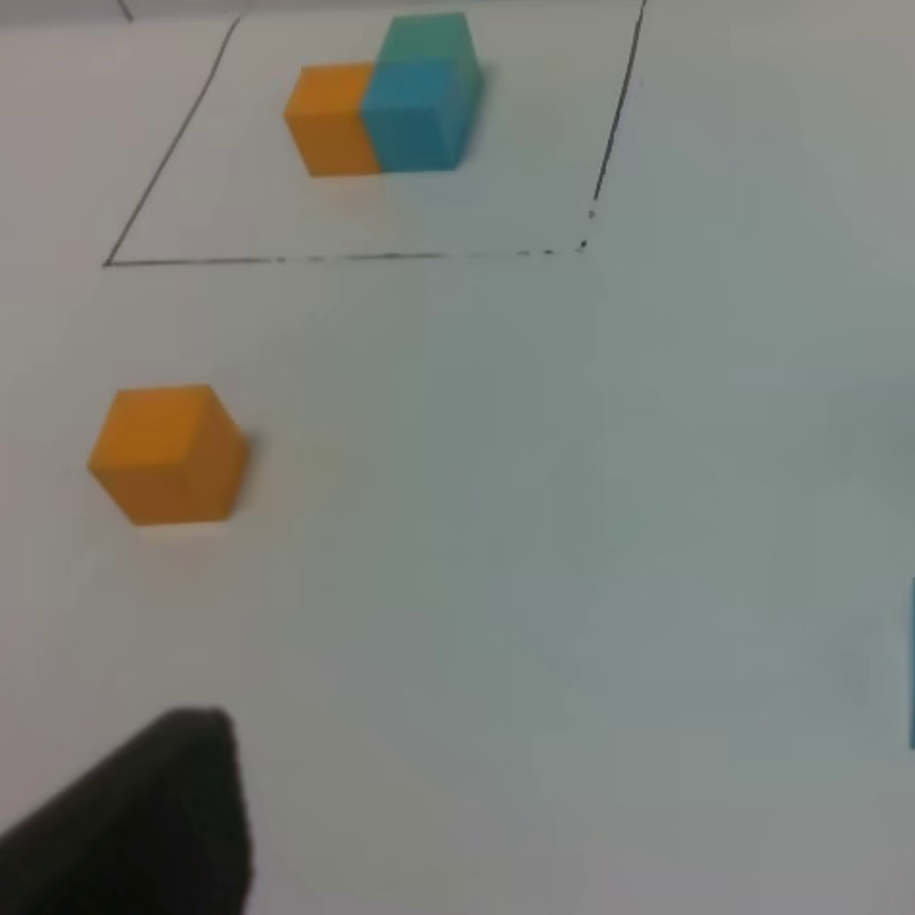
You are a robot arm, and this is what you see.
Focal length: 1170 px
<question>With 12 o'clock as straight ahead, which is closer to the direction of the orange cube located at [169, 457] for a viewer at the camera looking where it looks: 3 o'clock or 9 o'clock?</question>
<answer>9 o'clock</answer>
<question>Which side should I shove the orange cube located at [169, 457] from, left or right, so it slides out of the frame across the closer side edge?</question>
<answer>Right</answer>
